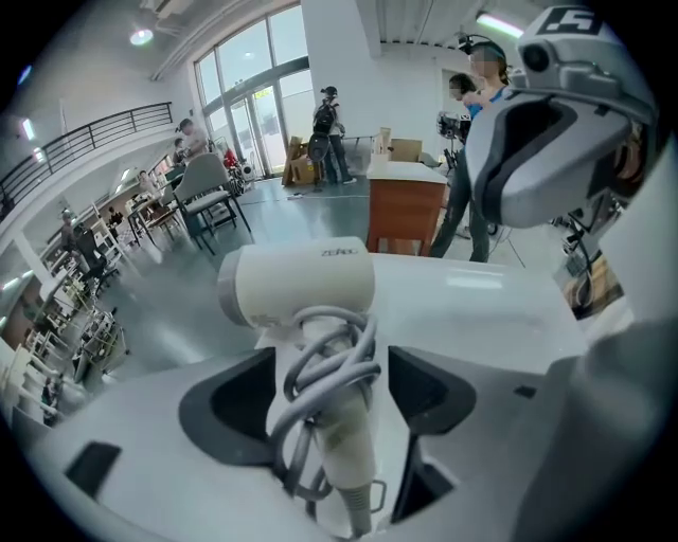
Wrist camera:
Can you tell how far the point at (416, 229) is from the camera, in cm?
83.3 cm.
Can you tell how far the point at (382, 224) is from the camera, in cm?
87.1 cm.
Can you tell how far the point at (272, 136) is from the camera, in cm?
300.1 cm.
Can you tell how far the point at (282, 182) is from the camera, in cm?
281.4 cm.
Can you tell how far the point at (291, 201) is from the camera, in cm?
199.8 cm.
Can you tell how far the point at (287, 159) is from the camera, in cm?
250.1 cm.
